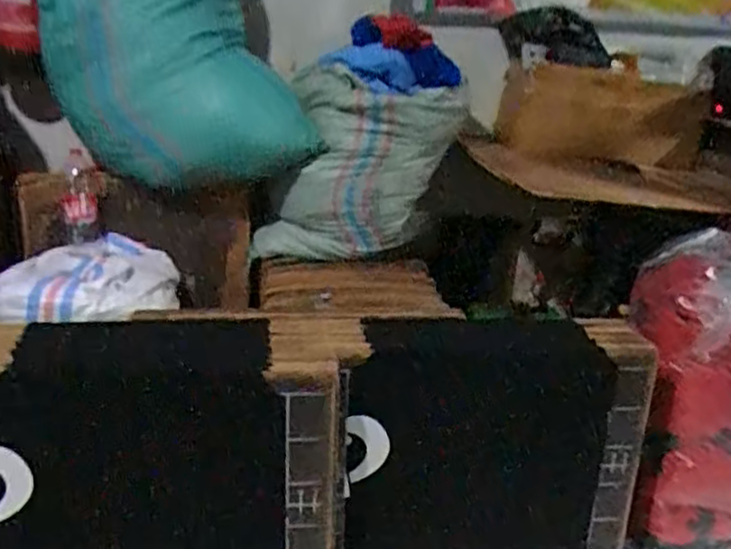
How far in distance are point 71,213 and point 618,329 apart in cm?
141.8

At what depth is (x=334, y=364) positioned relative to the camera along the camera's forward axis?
1427 millimetres

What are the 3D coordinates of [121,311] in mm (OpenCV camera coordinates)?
(-531, 80, 1519)

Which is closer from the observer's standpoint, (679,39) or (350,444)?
(350,444)

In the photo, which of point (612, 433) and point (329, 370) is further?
point (612, 433)

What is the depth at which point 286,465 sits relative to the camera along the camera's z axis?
149.0cm

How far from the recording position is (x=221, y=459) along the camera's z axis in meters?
1.488

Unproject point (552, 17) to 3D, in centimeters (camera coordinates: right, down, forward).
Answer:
(53.2, -72.9, 198.3)

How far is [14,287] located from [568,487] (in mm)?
1409

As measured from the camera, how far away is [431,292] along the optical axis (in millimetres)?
1781

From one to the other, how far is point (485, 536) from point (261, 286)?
2.792 feet

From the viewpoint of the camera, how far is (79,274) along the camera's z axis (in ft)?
5.655

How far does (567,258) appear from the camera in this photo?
189.9cm

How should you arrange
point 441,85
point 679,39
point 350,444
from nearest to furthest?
point 350,444, point 441,85, point 679,39

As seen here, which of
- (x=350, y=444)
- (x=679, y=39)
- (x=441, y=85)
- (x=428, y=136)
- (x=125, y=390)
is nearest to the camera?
(x=125, y=390)

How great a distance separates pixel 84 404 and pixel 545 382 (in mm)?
1016

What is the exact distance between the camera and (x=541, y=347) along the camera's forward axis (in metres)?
1.601

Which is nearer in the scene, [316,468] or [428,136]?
[316,468]

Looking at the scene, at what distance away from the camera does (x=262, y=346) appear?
1417mm

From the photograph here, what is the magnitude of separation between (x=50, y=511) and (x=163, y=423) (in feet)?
1.040

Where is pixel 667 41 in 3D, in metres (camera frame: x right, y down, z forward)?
(1.009, -0.776, 2.333)

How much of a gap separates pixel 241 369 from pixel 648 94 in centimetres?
153.4

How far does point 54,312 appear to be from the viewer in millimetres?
1527
